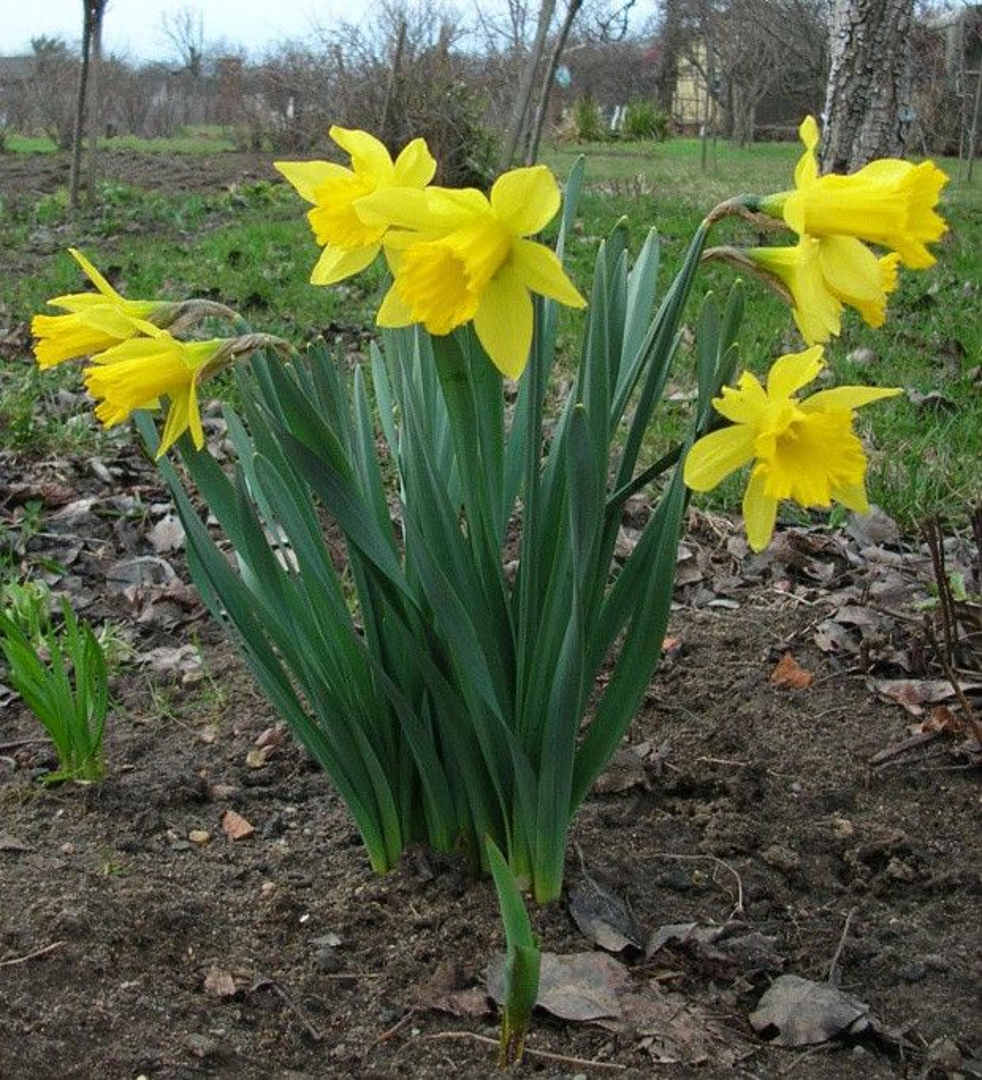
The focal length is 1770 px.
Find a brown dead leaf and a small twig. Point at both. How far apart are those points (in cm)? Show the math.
Brown dead leaf: pixel (570, 985), depth ≈ 73.1 cm
Small twig: pixel (531, 1052), depth ≈ 70.3 cm
Offset across the image ≈ 2.6 cm
Depth offset = 73.1 - 70.3 = 2.8 cm
Straight-line distance = √(offset across the image² + depth offset²) = √(2.6² + 2.8²) = 3.8 cm
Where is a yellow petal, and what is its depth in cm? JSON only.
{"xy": [422, 209], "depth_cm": 62.9}
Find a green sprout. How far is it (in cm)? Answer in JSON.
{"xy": [515, 962], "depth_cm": 64.9}
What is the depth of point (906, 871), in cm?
83.0
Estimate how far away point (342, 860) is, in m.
0.84
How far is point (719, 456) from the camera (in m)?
0.68
